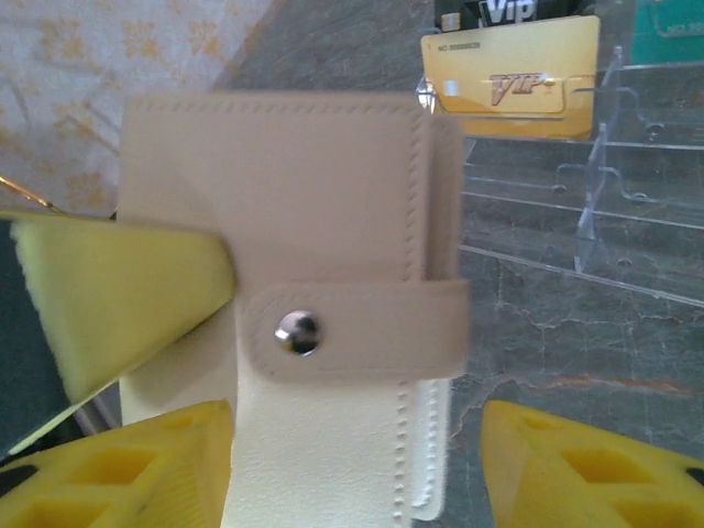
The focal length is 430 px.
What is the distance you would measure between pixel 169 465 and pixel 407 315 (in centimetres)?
5.2

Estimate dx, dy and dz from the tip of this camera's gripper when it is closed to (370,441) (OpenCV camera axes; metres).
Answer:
(0.003, 0.006, 0.005)

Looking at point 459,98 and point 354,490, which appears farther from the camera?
point 459,98

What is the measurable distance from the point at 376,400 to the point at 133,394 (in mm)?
61

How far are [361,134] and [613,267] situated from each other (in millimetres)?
182

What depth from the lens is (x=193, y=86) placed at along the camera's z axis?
0.650 metres

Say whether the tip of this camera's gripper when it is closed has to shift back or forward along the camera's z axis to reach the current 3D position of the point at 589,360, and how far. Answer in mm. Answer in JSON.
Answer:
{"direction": "forward", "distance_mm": 110}

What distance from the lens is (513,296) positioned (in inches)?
9.37

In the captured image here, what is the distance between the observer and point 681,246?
0.675 feet

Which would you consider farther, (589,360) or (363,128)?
(589,360)

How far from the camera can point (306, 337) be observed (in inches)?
3.61

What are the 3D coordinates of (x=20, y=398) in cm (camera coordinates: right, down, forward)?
(-6.2, 2.6, 7.9)

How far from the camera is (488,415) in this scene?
8.8 centimetres

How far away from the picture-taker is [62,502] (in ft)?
0.190

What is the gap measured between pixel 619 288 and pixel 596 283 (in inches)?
0.42

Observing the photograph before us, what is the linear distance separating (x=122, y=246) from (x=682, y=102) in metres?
0.225

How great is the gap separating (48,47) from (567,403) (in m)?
0.656

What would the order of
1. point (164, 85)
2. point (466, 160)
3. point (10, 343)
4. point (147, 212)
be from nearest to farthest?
point (10, 343) → point (147, 212) → point (466, 160) → point (164, 85)

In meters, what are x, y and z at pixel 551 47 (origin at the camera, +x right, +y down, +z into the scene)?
(0.090, -0.098, 0.196)

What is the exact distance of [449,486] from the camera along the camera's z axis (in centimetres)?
20.9

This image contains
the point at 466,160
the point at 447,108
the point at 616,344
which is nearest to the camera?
the point at 616,344

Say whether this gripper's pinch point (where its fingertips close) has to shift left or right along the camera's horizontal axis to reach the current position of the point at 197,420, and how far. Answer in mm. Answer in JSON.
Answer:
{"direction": "left", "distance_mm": 30}

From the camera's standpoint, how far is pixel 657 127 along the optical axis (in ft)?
0.637

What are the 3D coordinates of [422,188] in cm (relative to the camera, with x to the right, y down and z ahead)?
(1.4, -1.6, 9.3)

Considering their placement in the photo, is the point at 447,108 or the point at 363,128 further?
the point at 447,108

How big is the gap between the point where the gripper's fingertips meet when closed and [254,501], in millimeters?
35

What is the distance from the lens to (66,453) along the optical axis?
6.8 centimetres
